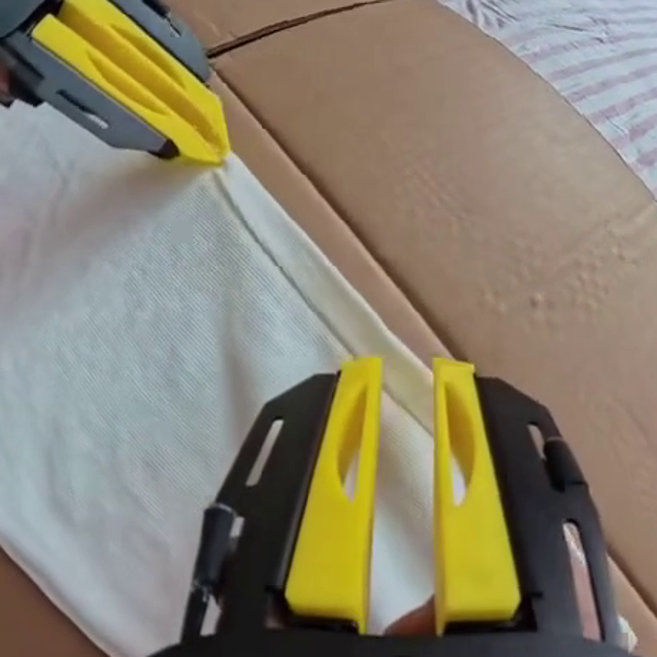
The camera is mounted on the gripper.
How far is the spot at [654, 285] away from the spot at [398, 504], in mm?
276 mm
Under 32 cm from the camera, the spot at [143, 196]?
yes
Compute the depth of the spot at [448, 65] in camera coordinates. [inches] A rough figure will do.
13 in
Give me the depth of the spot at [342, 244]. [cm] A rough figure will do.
26 cm
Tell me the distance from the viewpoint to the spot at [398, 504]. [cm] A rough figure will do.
20 cm
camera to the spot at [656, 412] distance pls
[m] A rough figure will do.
0.23 m
